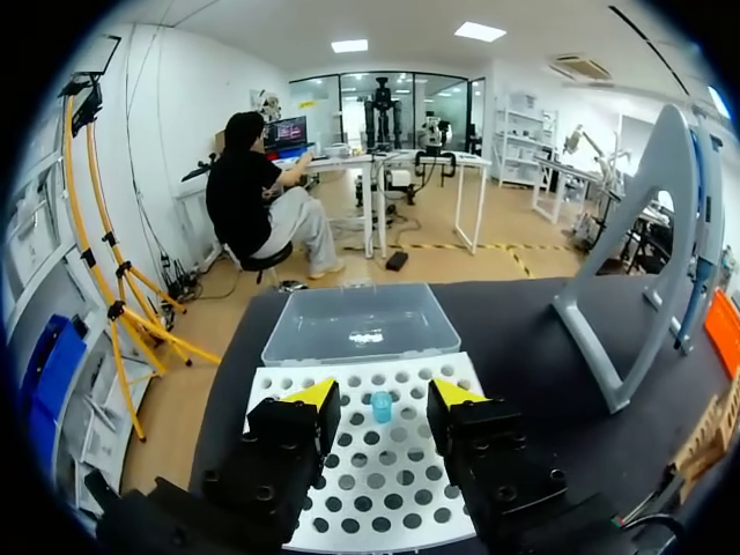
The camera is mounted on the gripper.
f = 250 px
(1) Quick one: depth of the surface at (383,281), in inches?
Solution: 63.0
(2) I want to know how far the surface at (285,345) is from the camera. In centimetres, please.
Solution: 18.1
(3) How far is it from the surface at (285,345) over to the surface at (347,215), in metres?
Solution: 2.514
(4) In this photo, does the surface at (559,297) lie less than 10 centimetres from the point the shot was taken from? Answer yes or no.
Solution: no
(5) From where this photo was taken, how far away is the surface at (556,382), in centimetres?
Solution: 17.8
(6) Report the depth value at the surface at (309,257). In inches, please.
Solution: 60.5
